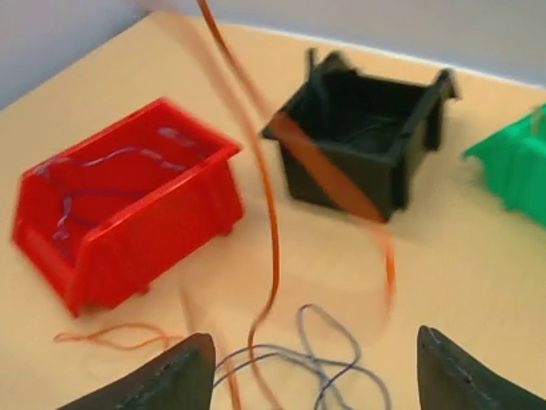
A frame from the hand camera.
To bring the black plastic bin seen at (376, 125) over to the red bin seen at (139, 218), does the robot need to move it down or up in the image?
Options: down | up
down
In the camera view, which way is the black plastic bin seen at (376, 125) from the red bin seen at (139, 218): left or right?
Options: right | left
right
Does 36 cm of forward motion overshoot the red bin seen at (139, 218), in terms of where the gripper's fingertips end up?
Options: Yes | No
Yes
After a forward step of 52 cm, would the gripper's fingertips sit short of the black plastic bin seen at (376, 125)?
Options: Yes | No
No
